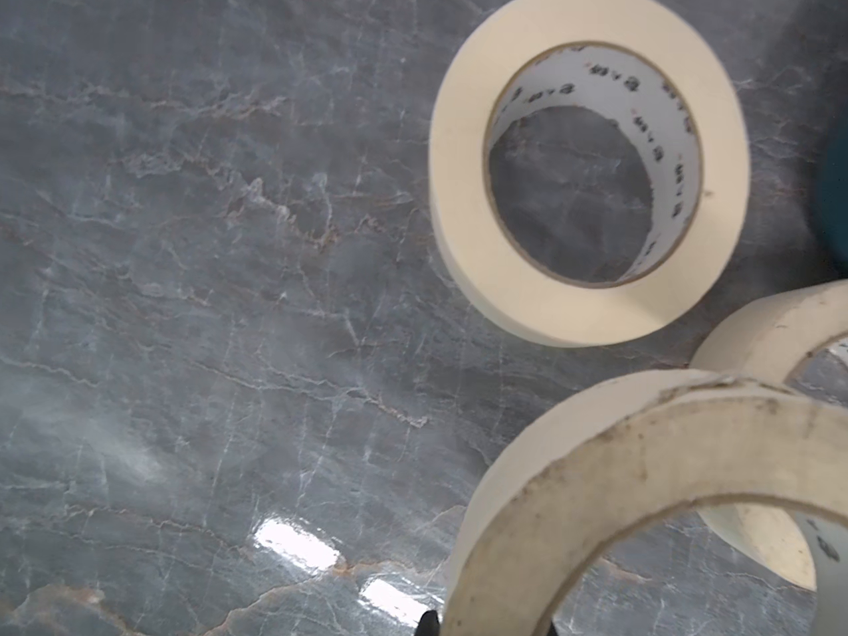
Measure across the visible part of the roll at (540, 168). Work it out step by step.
True span ≈ 11.5 cm
Edges: (428, 168), (748, 168)
Span in pixels = 748 - 428 = 320 px
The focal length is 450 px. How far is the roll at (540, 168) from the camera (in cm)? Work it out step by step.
Depth = focal length · true span / span in pixels = 450 · 11.5 / 320 = 16.2 cm
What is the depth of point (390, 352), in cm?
18.4
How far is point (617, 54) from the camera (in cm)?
15.7
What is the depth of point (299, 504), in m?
0.18
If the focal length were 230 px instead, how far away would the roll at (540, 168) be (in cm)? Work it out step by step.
Depth = focal length · true span / span in pixels = 230 · 11.5 / 320 = 8.3 cm
